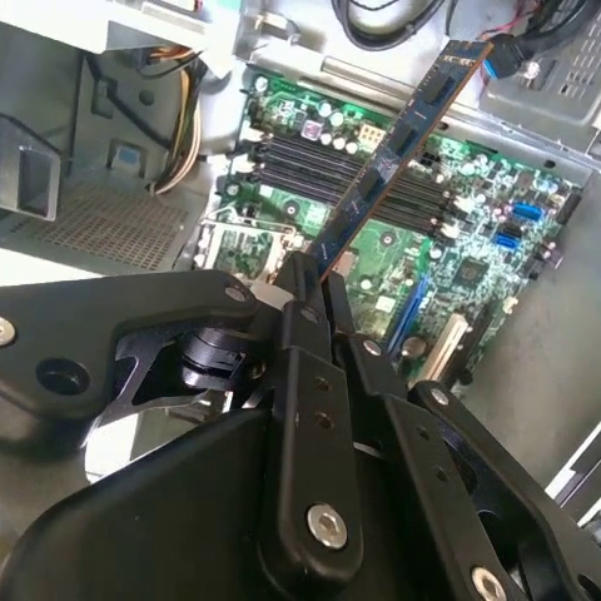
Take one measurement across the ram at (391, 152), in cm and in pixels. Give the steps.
Real size ≈ 7.9 cm
Edge pixels: (315, 257), (473, 41)
Size in pixels = √((473 - 315)² + (257 - 41)²) = 268 px
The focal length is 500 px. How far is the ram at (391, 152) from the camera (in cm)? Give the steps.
Distance = focal length × real size / size in pixels = 500 × 7.9 / 268 = 14.7 cm
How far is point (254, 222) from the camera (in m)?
0.352
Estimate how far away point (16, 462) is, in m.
0.064
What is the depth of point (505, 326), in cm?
40.3
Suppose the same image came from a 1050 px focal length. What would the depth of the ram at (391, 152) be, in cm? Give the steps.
Distance = focal length × real size / size in pixels = 1050 × 7.9 / 268 = 31.0 cm
